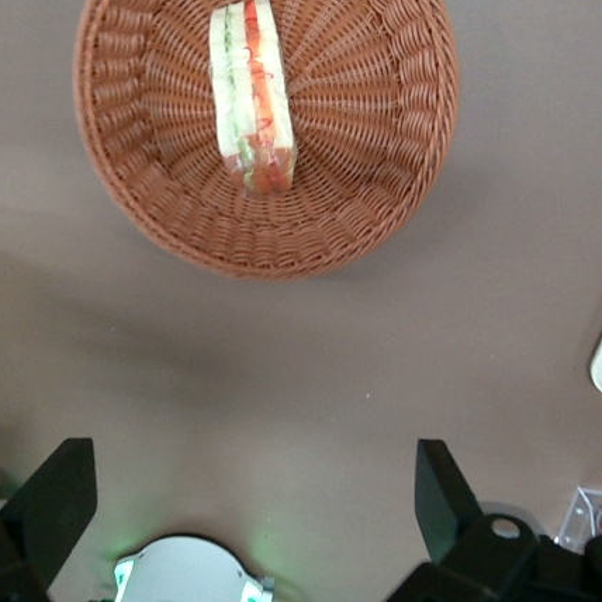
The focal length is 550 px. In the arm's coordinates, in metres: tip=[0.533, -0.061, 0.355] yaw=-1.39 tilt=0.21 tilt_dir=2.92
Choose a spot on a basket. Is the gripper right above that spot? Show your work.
Basket: pixel (360, 14)
Going straight down, the gripper lands at: (315, 194)
Gap right in the image ≈ 0.037 m
Gap up in the image ≈ 0.145 m
Image right, in the arm's axes = (cos(yaw), sin(yaw)) = (cos(-1.39), sin(-1.39)) = (0.180, -0.984)
Image up, in the arm's axes = (-sin(yaw), cos(yaw)) = (0.984, 0.180)
Move = gap right · image right + gap up · image up = 0.037 · (0.180, -0.984) + 0.145 · (0.984, 0.180) = (0.149, -0.010) m
Goal = tip + move = (0.533, -0.061) + (0.149, -0.010) = (0.682, -0.071) m
Length of the move = √(0.149² + (-0.010)²) = 0.149 m
Lined up (within 0.02 m)? 0.149 ≥ 0.02, so no
